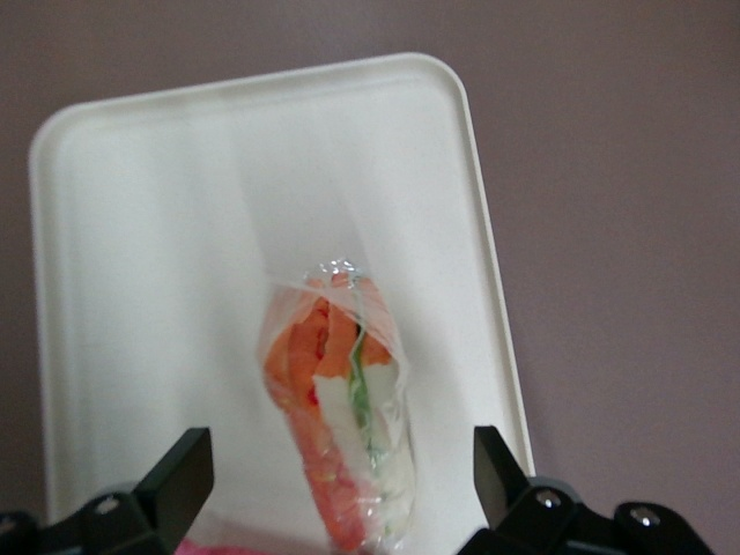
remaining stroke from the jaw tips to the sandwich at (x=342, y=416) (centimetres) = 4
